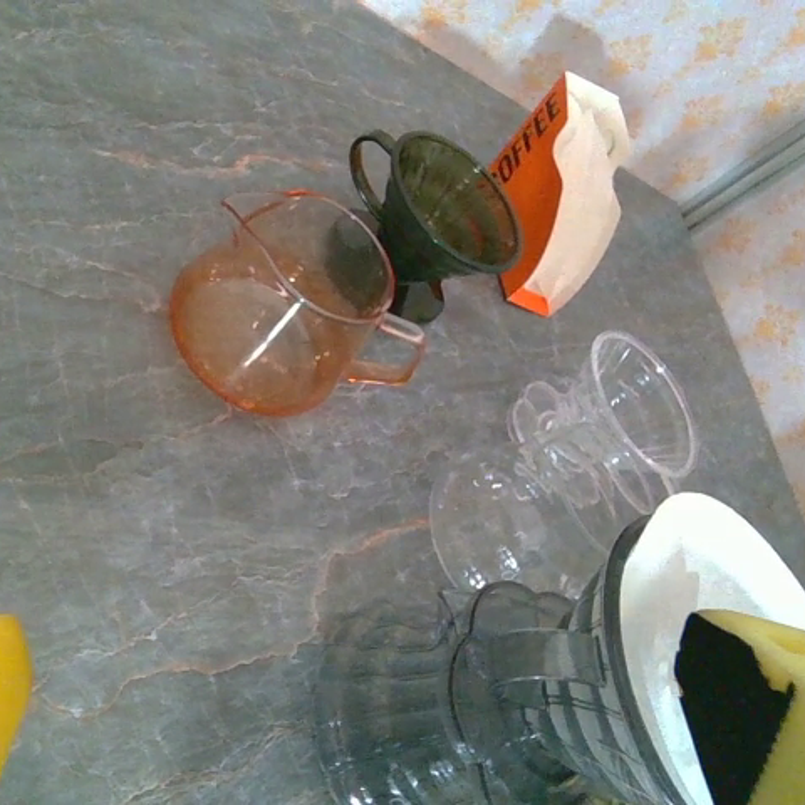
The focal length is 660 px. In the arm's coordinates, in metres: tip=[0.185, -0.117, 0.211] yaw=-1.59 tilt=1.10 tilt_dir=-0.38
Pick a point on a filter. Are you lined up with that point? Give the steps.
Filter: at (686, 562)
Spot straight below the gripper: (34, 735)
Error right in the image: about 0.140 m
Error up in the image: about 0.043 m
Image right, in the arm's axes = (cos(yaw), sin(yaw)) = (cos(-1.59), sin(-1.59)) = (-0.019, -1.000)
Image up, in the arm's axes = (-sin(yaw), cos(yaw)) = (1.000, -0.019)
Move = error right * image right + error up * image up = 0.140 * (-0.019, -1.000) + 0.043 * (1.000, -0.019) = (0.040, -0.141) m
New position = tip + move = (0.185, -0.117) + (0.040, -0.141) = (0.225, -0.258) m
Length of the move = sqrt(0.040^2 + (-0.141)^2) = 0.147 m
Lined up (within 0.02 m)? 0.147 >= 0.02, so no
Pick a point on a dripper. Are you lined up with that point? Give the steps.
Dripper: at (602, 663)
Spot straight below the gripper: (34, 735)
Error right in the image: about 0.112 m
Error up in the image: about 0.013 m
Image right, in the arm's axes = (cos(yaw), sin(yaw)) = (cos(-1.59), sin(-1.59)) = (-0.019, -1.000)
Image up, in the arm's axes = (-sin(yaw), cos(yaw)) = (1.000, -0.019)
Move = error right * image right + error up * image up = 0.112 * (-0.019, -1.000) + 0.013 * (1.000, -0.019) = (0.011, -0.112) m
New position = tip + move = (0.185, -0.117) + (0.011, -0.112) = (0.196, -0.229) m
Length of the move = sqrt(0.011^2 + (-0.112)^2) = 0.113 m
Lined up (within 0.02 m)? 0.113 >= 0.02, so no
